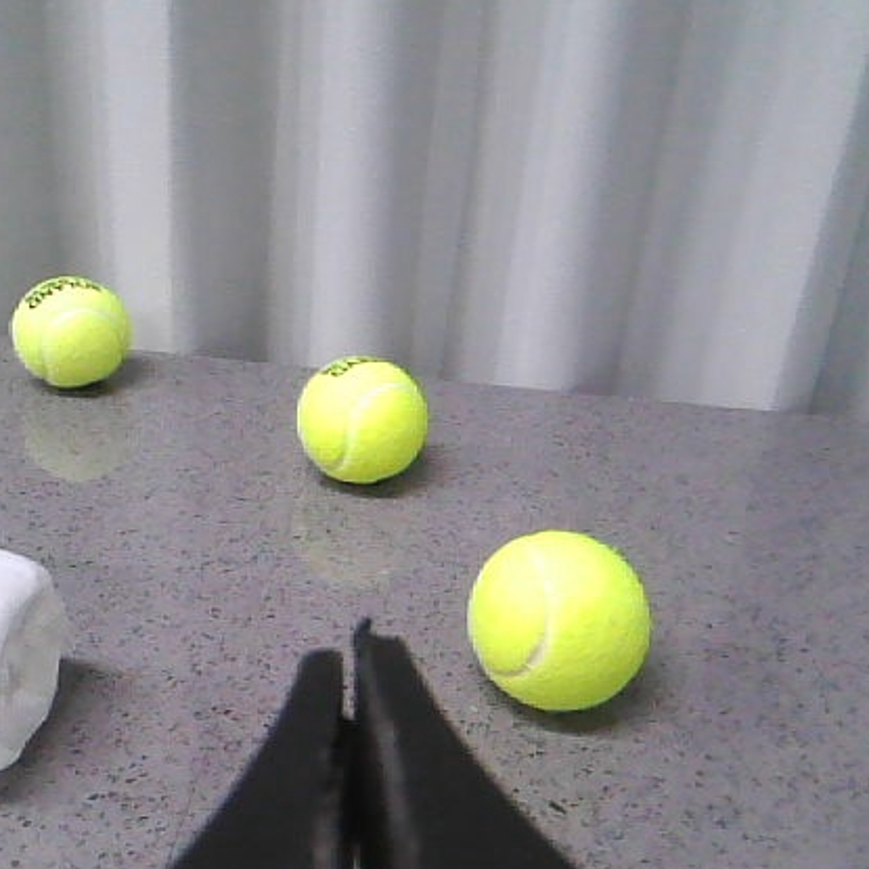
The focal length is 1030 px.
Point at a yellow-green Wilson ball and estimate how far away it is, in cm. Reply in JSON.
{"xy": [560, 610], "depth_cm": 36.5}
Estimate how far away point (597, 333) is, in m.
0.676
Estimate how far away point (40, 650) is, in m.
0.354
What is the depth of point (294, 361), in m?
0.721
